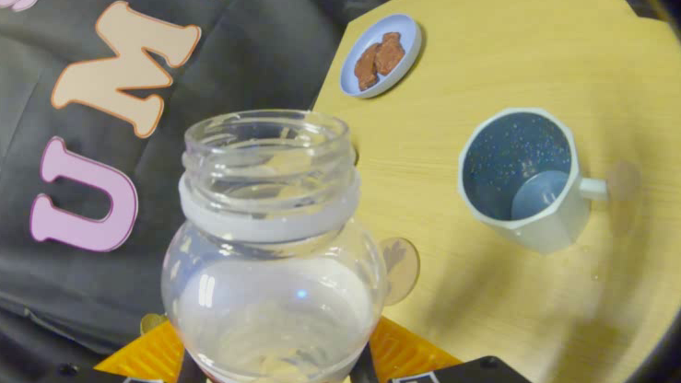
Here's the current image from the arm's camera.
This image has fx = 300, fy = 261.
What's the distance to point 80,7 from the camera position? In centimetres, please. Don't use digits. forty-one centimetres
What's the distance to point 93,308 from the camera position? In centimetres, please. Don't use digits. fifty-seven centimetres
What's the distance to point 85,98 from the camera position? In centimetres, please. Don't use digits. forty-nine centimetres
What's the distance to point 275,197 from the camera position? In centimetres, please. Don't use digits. seven centimetres
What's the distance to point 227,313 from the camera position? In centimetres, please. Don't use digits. seven centimetres
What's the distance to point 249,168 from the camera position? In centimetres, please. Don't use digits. six centimetres
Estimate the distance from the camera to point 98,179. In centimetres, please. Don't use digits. fifty-five centimetres
